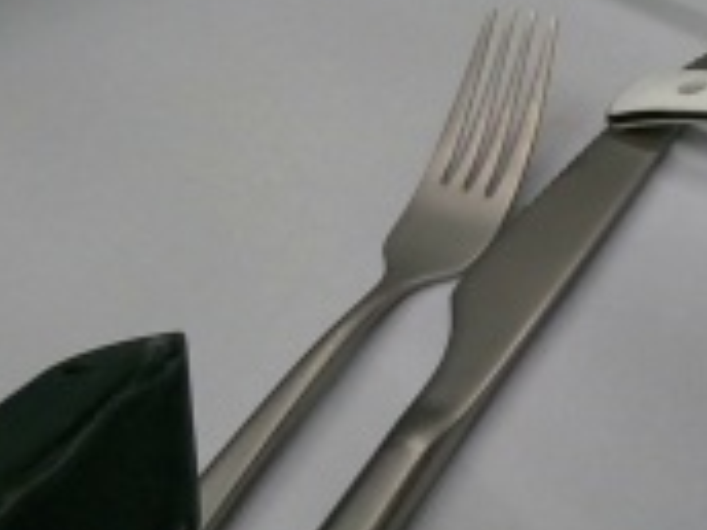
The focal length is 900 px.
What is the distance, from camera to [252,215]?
0.706 feet

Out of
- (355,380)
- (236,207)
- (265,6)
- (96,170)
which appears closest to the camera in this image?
(355,380)

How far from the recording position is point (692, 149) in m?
0.183

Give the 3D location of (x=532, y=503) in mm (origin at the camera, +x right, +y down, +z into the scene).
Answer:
(29, 39, 141)

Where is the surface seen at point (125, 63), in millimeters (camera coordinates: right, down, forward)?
(-65, -59, 284)

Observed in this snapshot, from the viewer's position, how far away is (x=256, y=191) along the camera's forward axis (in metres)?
0.221

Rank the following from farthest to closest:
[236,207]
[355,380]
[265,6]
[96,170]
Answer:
[265,6]
[96,170]
[236,207]
[355,380]

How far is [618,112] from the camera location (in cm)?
18.7

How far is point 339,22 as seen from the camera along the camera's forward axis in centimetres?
26.4

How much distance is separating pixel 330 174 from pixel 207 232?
31 mm

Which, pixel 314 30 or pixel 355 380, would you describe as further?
pixel 314 30

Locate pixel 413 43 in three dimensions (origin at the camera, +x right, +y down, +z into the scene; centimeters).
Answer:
(1.7, -6.0, 24.5)

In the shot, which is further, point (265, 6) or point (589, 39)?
point (265, 6)

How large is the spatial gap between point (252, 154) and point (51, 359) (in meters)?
0.068

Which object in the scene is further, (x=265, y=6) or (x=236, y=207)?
(x=265, y=6)

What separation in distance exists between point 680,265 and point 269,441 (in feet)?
0.274

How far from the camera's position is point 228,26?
28.2cm

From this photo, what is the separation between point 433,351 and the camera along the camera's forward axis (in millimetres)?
169

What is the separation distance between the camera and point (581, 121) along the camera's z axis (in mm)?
201

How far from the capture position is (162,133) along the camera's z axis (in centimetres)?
25.1

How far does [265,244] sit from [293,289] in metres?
0.018

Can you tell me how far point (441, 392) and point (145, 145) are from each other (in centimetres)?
12.6
